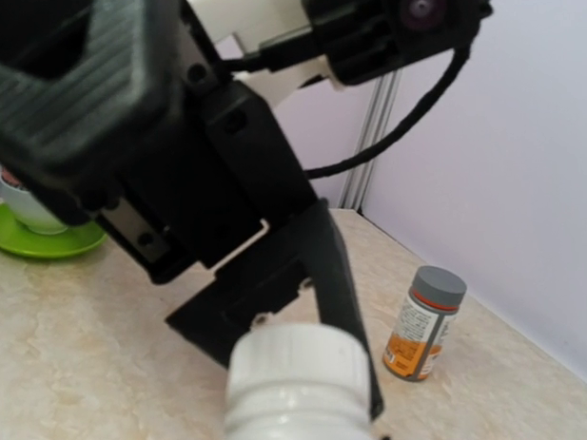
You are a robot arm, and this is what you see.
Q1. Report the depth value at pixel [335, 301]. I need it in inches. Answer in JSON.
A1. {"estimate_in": 5.5}

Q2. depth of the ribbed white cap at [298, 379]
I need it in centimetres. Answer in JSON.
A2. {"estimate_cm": 8.5}

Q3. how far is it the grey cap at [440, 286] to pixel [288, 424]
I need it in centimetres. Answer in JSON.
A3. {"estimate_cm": 38.4}

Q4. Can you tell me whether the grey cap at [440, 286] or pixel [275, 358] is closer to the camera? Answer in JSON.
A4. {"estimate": "pixel [275, 358]"}

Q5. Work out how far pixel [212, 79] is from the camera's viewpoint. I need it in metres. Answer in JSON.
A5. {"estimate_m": 0.143}

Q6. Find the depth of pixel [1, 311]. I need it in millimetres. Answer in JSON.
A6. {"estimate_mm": 401}

